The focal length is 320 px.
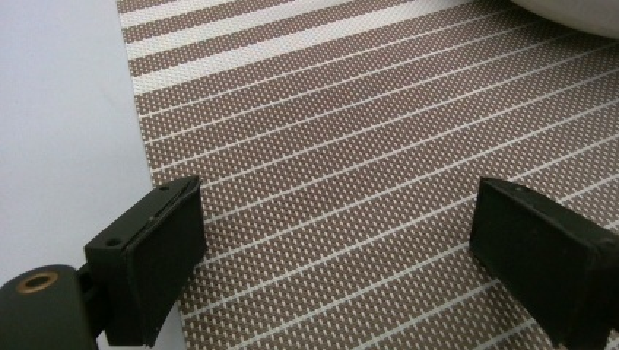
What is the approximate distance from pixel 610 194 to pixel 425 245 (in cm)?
6.8

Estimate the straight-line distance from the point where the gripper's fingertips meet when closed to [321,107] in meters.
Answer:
0.037

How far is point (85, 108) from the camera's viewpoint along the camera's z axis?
12.7 centimetres

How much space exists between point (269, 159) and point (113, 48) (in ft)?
0.312

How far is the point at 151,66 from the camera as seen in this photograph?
137mm

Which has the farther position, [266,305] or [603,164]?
[603,164]

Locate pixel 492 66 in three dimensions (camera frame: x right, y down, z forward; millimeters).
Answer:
(79, -47, 136)

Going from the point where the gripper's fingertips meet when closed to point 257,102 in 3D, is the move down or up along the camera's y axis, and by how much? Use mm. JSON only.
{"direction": "up", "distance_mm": 37}

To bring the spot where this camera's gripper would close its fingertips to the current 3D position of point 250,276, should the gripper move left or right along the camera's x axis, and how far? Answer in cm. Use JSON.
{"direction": "left", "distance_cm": 2.8}

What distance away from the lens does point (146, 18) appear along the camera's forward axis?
0.500 feet

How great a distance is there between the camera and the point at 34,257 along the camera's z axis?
10.0 cm

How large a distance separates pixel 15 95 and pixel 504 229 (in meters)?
0.184

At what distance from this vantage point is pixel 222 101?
0.128 metres

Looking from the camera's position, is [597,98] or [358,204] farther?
[597,98]

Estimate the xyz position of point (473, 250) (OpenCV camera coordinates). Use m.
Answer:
(0.051, 0.023, 0.098)

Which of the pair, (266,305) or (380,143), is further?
(380,143)

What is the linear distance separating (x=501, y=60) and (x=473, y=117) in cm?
3.7

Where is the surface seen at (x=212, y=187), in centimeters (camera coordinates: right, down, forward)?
(-3.4, 0.4, 11.0)

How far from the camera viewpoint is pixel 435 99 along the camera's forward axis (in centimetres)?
12.8

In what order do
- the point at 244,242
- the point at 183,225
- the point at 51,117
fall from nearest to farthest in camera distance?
1. the point at 183,225
2. the point at 244,242
3. the point at 51,117

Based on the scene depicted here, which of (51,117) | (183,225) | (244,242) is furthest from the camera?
(51,117)

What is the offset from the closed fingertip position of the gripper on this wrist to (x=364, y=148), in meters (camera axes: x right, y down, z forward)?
(0.011, -0.017, 0.003)

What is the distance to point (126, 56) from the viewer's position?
14.1 cm

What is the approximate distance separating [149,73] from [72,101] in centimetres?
3.2

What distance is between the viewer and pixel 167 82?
0.436 ft

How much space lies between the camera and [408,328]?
89 millimetres

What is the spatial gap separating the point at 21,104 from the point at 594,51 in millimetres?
247
